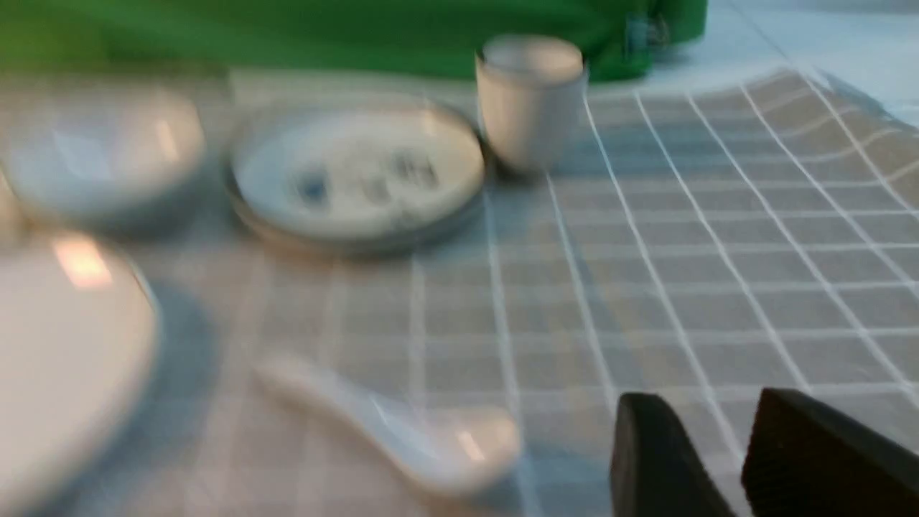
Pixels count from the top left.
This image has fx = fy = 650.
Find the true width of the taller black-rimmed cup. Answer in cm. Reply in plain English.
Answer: Edge to edge, the taller black-rimmed cup spans 7.3 cm.
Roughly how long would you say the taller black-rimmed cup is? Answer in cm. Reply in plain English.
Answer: Along its longest axis, the taller black-rimmed cup measures 10.5 cm.
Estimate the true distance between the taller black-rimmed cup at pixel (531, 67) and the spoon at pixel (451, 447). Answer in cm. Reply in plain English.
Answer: Measured in 3D, the distance from the taller black-rimmed cup at pixel (531, 67) to the spoon at pixel (451, 447) is 29.8 cm.
